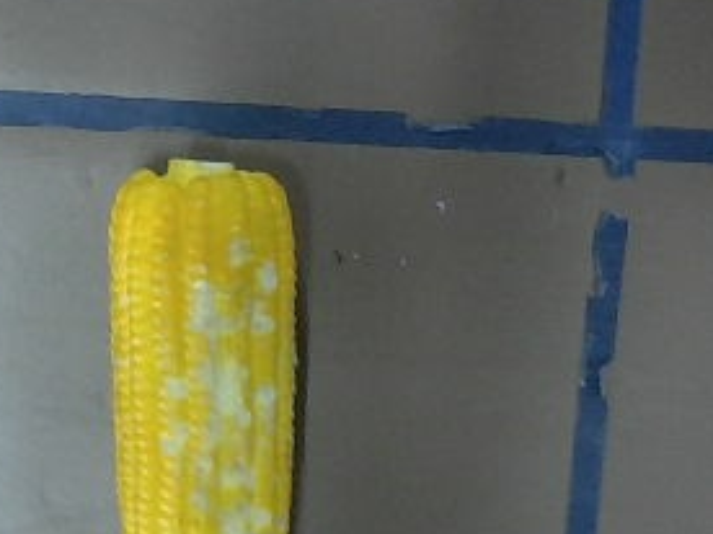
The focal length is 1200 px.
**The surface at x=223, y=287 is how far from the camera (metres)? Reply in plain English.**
The distance from the camera to the surface at x=223, y=287 is 0.308m.

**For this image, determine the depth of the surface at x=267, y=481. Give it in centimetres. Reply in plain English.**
The camera is separated from the surface at x=267, y=481 by 32.4cm.

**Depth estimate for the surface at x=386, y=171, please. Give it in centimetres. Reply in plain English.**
Seen from the camera, the surface at x=386, y=171 lies at a depth of 35.8cm.

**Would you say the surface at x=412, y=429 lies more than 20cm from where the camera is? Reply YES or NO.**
YES.

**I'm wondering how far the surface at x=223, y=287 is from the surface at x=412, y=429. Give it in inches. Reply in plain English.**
A straight line from the surface at x=412, y=429 to the surface at x=223, y=287 would be 3.6in long.

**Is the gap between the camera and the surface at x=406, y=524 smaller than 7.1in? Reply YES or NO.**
NO.

